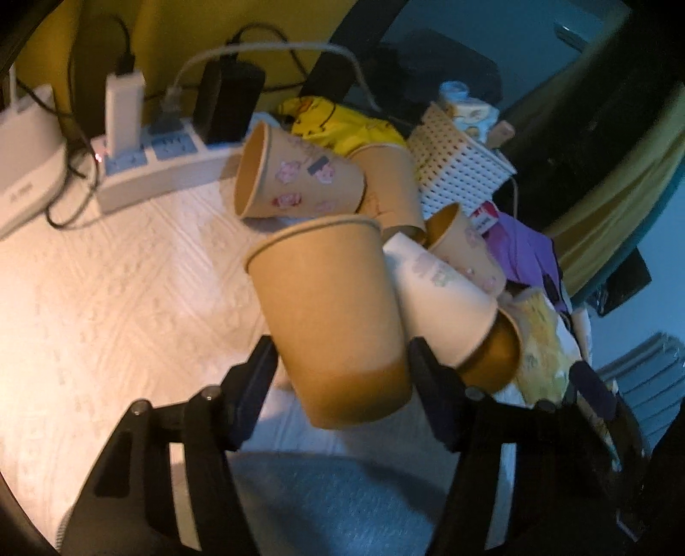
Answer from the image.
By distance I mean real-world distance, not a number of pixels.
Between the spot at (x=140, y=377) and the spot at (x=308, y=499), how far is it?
11.0cm
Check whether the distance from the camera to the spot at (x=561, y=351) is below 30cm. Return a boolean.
True
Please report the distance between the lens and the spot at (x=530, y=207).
72.2cm
